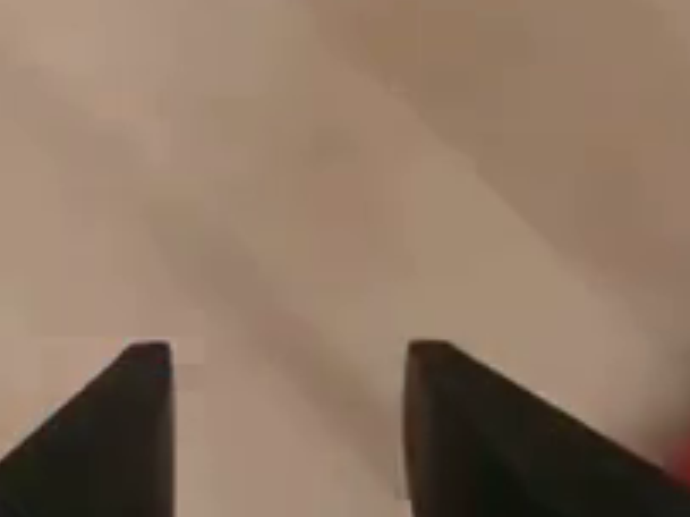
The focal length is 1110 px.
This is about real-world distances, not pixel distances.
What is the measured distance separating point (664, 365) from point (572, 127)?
4.8cm

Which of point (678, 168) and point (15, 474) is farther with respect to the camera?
point (678, 168)

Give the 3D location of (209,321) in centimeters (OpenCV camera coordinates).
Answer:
(-2.9, 1.3, 22.9)

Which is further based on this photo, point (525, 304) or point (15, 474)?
point (525, 304)

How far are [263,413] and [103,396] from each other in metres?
0.14

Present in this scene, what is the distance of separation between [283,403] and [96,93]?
0.246ft

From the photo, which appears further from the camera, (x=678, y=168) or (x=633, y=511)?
(x=678, y=168)

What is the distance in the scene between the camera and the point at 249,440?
23.2 cm

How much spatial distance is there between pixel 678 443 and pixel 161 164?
0.11m

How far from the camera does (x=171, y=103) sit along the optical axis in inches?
8.74

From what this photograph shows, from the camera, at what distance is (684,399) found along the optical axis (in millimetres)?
219

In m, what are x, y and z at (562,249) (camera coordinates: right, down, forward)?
(0.041, -0.002, 0.218)

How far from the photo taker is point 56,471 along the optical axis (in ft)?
0.24

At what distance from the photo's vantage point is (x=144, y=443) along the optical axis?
0.08m

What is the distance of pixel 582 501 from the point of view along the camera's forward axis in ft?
0.24

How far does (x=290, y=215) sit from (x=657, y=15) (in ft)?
0.26

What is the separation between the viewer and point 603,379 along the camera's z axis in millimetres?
221

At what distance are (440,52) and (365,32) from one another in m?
0.01

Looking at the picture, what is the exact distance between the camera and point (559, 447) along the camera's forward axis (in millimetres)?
84

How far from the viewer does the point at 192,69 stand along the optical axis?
0.22 metres

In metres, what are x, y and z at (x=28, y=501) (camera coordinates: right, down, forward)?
(-0.020, 0.016, 0.069)
